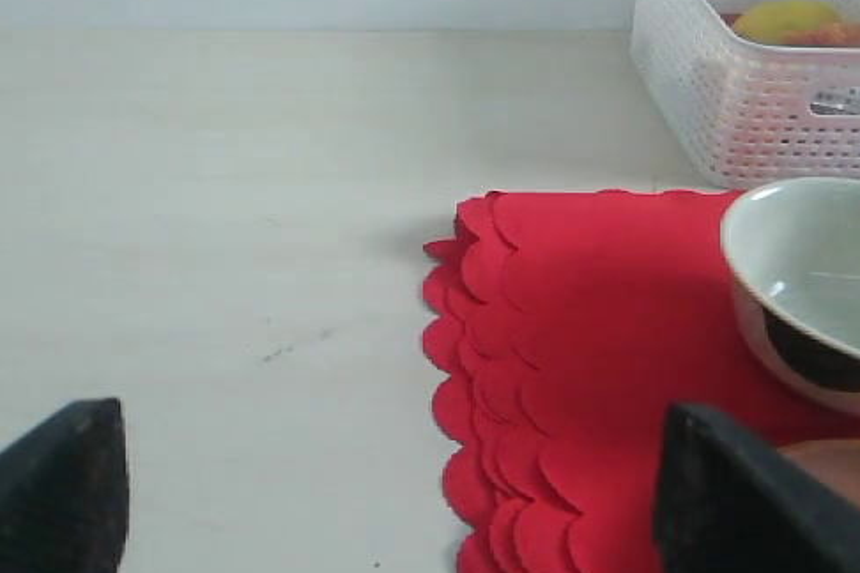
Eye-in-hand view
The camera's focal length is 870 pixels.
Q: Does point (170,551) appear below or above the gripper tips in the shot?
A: Point (170,551) appears below the gripper tips in the shot.
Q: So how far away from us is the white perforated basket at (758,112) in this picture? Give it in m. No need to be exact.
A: 0.44 meters or so.
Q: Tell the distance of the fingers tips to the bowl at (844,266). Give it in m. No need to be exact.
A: 0.31 meters from the fingertips.
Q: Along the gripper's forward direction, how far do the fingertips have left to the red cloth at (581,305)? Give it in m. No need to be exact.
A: 0.24 meters or so.
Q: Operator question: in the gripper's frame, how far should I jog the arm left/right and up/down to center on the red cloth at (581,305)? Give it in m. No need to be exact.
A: Go 0.08 meters right and 0.09 meters down.
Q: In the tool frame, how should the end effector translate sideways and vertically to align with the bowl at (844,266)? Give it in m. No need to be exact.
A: It's 0.19 meters right and 0.07 meters down.
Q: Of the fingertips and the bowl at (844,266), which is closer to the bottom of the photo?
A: The fingertips are nearer the bottom of the photo than the bowl at (844,266).
